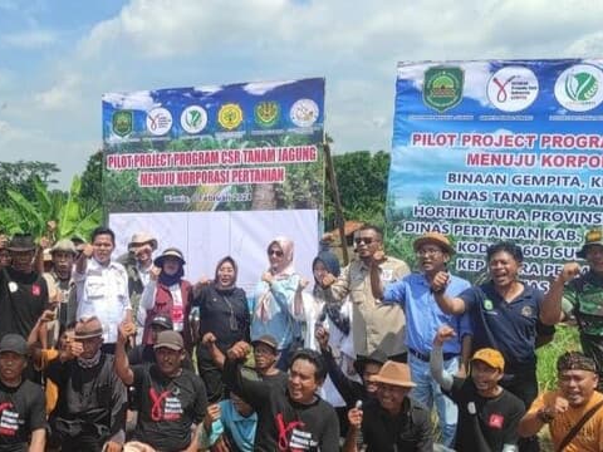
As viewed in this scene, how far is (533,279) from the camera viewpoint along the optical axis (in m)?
6.48

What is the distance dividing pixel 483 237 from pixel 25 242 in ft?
12.3

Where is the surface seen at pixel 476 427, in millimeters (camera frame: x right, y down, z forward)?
(1019, 1175, 4488)

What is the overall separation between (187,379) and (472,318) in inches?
77.2

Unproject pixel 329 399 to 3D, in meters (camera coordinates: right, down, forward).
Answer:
(0.22, 1.39, 6.10)

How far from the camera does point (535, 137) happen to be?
6.32 meters

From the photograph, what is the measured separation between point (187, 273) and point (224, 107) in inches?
68.8

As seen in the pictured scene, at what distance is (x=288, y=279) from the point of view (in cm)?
593

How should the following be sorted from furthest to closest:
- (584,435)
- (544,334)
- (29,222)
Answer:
(29,222) → (544,334) → (584,435)

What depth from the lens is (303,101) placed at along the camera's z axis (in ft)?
23.5

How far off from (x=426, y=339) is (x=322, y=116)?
260cm

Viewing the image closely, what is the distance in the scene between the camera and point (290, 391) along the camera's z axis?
449cm

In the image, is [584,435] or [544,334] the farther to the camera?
[544,334]

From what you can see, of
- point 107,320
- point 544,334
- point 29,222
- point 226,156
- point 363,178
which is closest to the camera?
point 544,334

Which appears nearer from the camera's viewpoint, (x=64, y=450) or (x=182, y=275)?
(x=64, y=450)

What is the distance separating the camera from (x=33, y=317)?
230 inches

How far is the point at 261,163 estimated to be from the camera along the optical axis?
291 inches

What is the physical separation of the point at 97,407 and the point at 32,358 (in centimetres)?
61

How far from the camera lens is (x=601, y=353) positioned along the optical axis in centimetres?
500

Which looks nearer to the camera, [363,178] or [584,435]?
[584,435]

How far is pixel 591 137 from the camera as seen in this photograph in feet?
20.4

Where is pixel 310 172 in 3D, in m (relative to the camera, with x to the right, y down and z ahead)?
(0.09, -0.50, 7.17)

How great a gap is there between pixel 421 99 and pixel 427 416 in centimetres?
305
